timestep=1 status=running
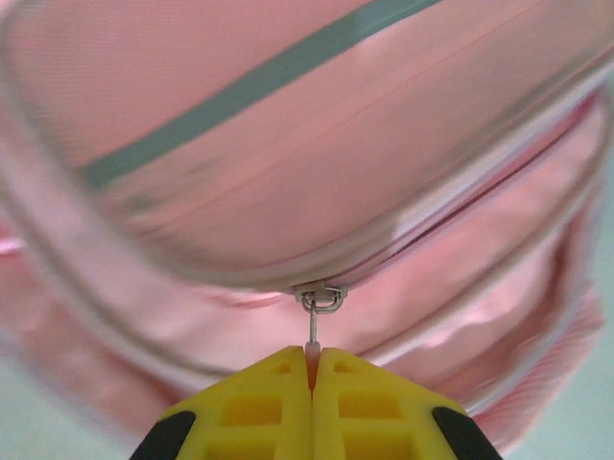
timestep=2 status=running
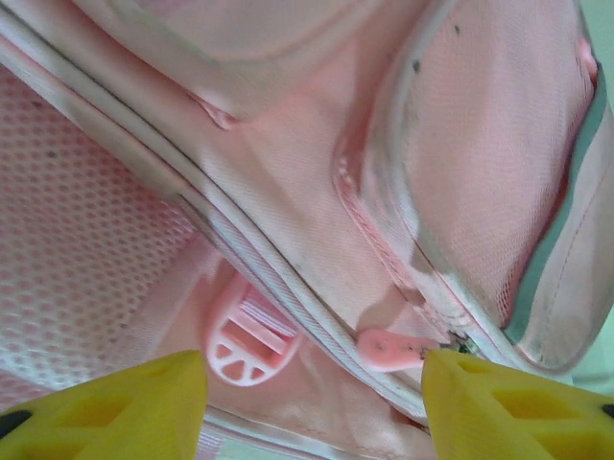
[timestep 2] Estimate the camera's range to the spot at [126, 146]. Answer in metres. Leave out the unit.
0.085

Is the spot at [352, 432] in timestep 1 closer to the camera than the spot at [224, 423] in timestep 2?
yep

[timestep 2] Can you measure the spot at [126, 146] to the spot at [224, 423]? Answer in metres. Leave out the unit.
0.097

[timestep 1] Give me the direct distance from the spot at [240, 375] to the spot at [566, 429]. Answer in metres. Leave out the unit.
0.268

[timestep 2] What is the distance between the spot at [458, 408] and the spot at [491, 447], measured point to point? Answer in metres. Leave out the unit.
0.013

